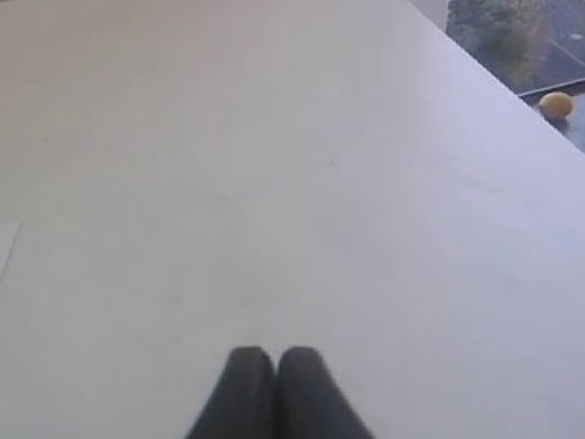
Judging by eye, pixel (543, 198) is 41.2 cm from the camera.
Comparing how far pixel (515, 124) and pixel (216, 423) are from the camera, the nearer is pixel (216, 423).
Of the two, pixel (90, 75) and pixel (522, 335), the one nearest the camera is pixel (522, 335).
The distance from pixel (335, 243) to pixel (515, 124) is 14.5 cm.
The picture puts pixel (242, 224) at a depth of 41.6 cm.
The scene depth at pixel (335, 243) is 39.7 cm.
